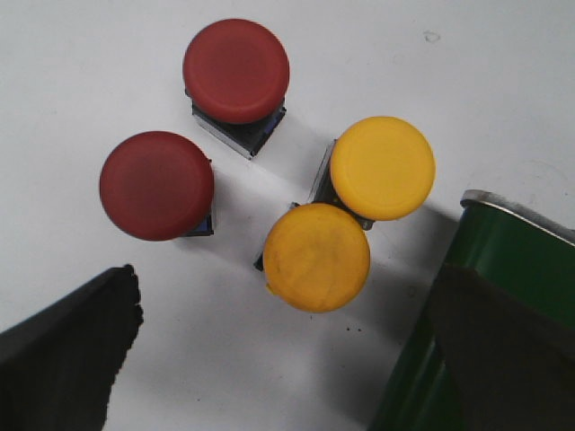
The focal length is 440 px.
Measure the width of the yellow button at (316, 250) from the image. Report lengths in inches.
About 1.5 in
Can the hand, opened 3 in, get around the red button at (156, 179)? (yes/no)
Yes
